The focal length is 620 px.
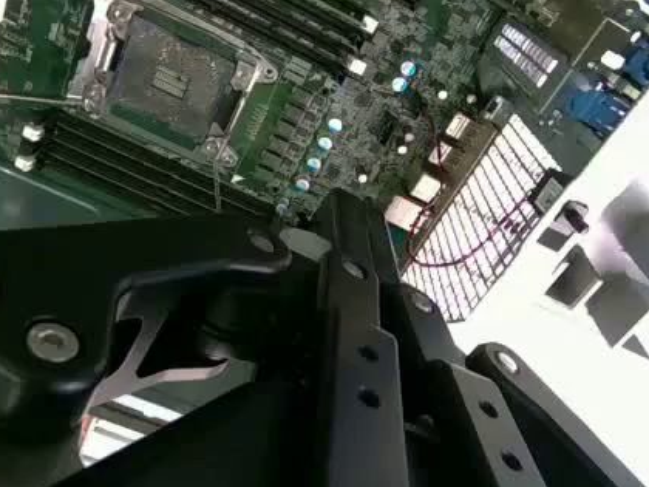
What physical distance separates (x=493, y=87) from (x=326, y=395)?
282 millimetres

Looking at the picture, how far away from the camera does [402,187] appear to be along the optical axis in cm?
35.5

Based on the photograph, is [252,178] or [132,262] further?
[252,178]

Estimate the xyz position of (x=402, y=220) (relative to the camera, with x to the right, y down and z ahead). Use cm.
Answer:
(4.4, -1.3, 34.9)

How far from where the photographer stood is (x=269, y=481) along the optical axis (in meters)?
0.071

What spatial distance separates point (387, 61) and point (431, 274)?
117mm

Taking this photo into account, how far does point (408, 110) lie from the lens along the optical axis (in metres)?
0.347

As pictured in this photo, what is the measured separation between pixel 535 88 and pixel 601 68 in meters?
0.028

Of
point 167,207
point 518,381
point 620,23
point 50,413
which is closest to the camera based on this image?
point 50,413

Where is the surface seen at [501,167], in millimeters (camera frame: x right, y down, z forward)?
(84, -36, 296)

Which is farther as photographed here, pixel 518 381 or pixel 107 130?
pixel 107 130

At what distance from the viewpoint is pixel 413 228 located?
1.158 feet

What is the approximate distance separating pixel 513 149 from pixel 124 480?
264mm

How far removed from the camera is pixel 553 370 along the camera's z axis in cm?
46.8

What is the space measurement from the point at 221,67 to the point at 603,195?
0.211m

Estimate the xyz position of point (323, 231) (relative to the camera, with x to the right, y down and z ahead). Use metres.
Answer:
(0.000, -0.003, 0.145)

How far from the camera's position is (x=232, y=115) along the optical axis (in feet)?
1.139

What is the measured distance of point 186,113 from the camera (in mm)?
347

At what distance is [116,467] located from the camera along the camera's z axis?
0.064 m

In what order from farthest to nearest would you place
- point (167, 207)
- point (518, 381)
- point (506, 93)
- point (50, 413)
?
point (167, 207) → point (506, 93) → point (518, 381) → point (50, 413)

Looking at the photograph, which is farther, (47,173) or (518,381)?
(47,173)

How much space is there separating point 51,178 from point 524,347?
0.346 metres

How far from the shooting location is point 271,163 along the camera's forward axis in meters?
0.357
